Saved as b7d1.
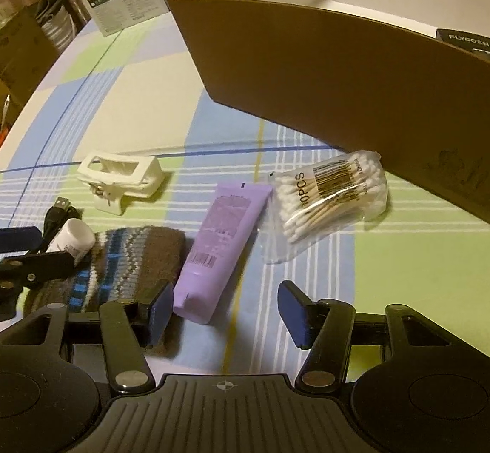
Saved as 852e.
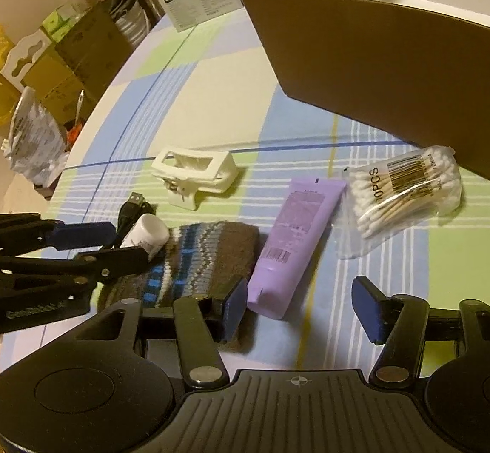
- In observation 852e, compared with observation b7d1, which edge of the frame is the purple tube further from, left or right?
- left
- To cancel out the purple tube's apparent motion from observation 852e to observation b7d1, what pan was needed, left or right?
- left
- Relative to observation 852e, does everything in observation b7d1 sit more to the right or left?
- left
